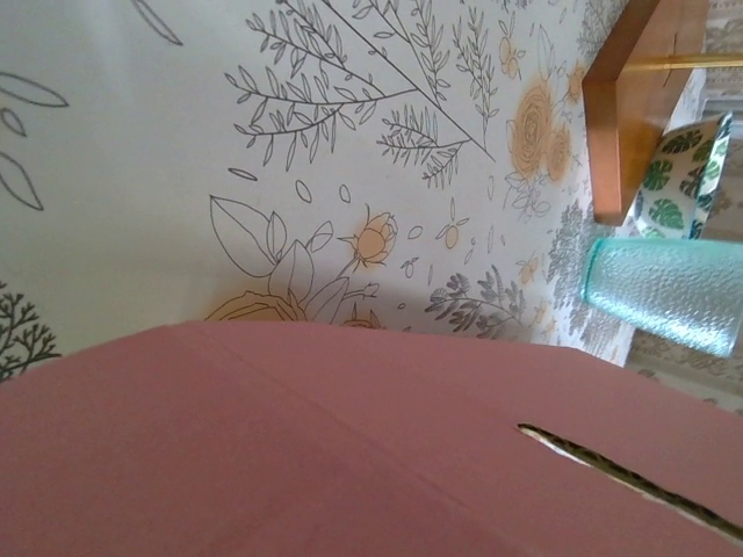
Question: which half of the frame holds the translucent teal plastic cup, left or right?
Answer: right

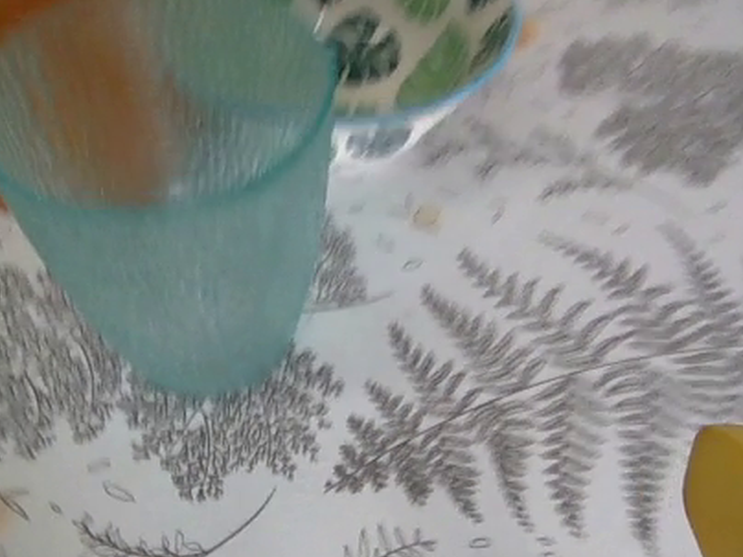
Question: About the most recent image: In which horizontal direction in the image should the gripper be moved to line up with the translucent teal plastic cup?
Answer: left

